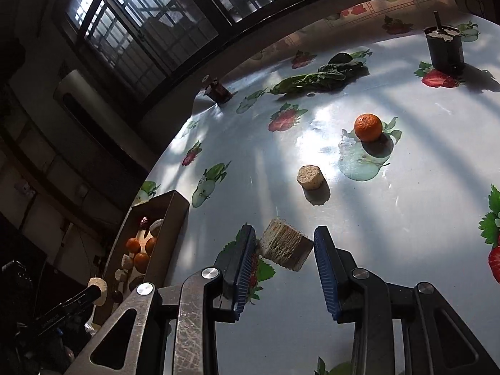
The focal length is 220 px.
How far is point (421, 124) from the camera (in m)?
0.21
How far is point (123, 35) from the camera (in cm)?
118.9
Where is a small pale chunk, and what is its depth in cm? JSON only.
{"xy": [311, 177], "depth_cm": 22.5}
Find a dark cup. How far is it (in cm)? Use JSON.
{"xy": [444, 50], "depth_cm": 20.9}
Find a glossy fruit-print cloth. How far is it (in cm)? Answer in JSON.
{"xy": [430, 195], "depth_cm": 16.0}
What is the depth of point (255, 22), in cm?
112.9
